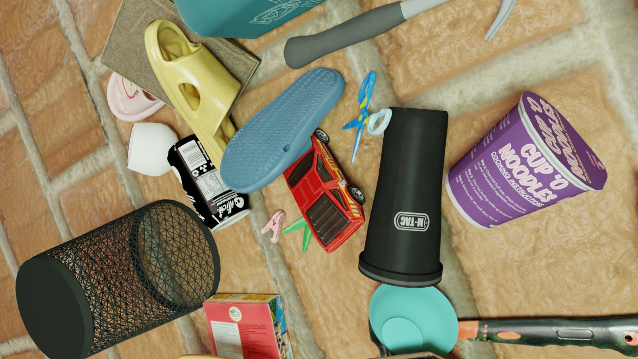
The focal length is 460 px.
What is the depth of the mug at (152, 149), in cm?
78.2
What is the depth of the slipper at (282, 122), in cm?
61.0
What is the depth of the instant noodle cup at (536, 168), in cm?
50.2
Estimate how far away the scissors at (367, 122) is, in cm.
58.3
